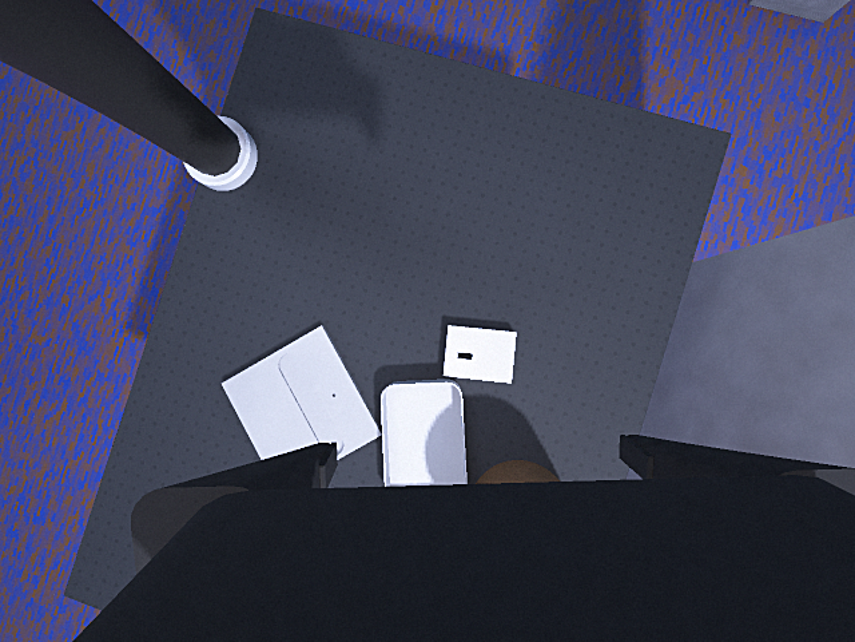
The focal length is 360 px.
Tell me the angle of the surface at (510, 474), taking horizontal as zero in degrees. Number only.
88

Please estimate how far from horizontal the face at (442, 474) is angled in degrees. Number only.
0

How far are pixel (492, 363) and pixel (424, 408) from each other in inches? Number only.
4

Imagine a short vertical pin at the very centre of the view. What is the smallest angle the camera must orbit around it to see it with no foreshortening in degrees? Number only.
86

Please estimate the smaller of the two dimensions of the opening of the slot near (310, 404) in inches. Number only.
1

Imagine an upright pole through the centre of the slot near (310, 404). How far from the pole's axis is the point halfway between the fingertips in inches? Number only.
7

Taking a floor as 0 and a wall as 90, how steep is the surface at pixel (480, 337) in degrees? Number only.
0

